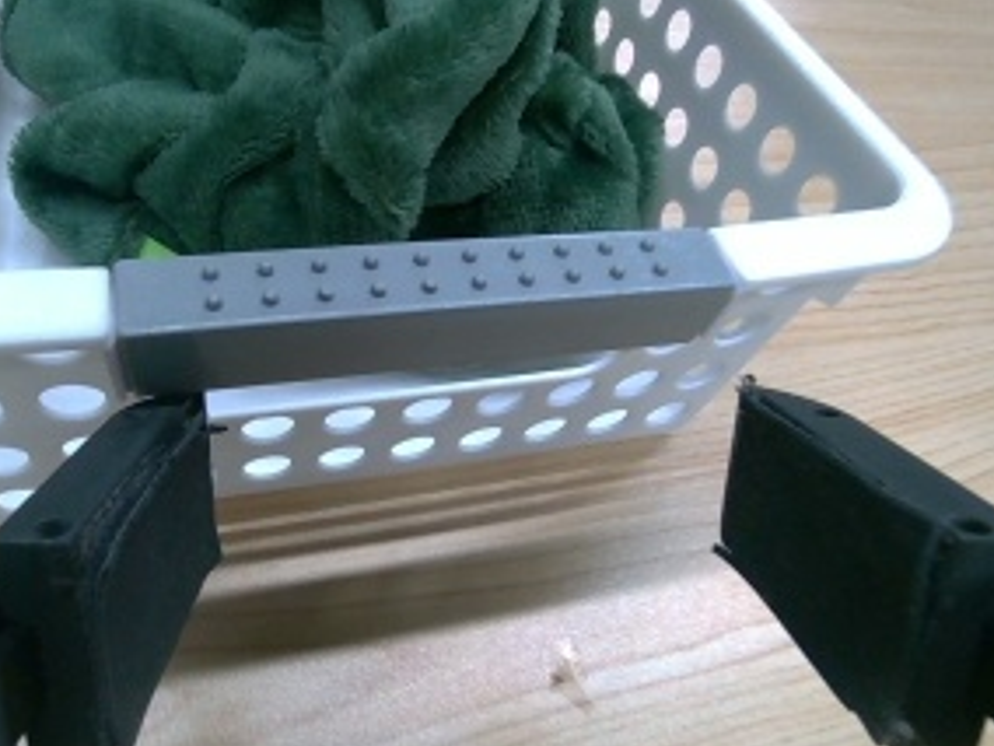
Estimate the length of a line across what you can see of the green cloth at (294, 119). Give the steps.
True size ≈ 13.9 cm
Edges: (33, 119), (656, 119)
Size in pixels = 656 - 33 = 623 px
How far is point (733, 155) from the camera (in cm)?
15.6
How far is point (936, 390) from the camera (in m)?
0.200
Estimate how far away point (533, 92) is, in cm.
16.5
